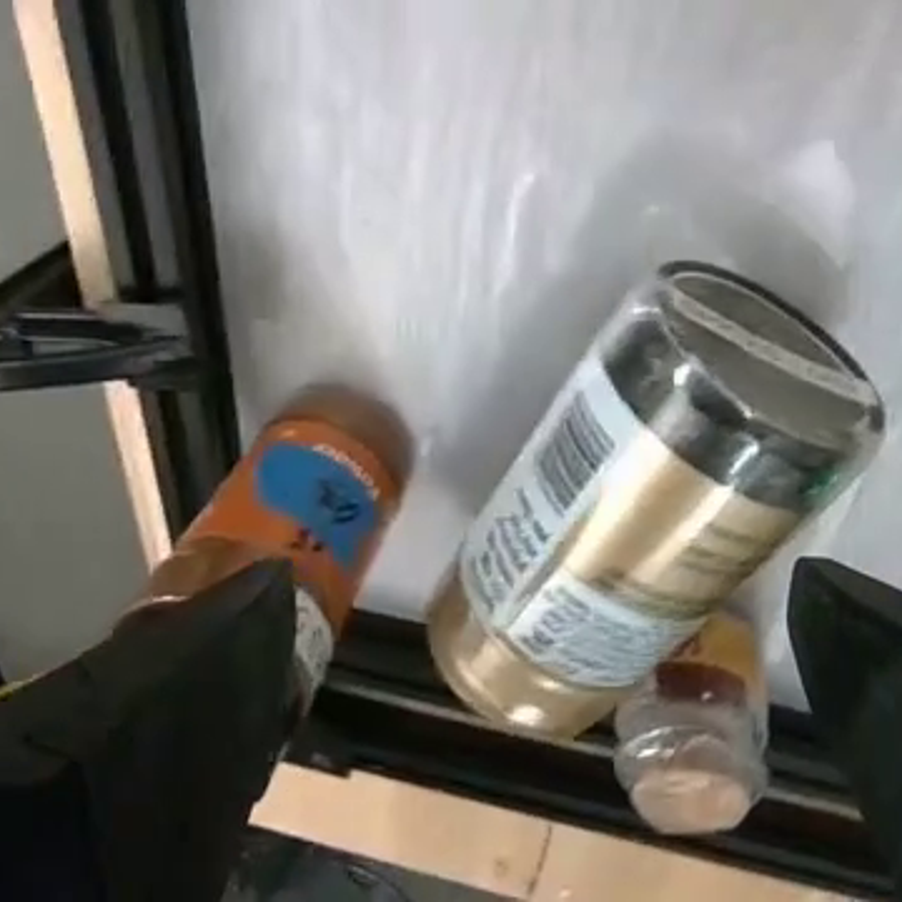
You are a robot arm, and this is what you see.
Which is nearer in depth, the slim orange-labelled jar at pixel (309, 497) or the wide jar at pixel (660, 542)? The wide jar is closer.
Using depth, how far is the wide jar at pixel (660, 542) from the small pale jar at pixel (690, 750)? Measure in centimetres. Around 8 centimetres.
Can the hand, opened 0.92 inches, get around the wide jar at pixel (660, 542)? No.
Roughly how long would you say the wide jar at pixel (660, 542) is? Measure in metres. Looks like 0.12 metres.
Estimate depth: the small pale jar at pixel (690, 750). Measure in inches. Depth: 8 inches.
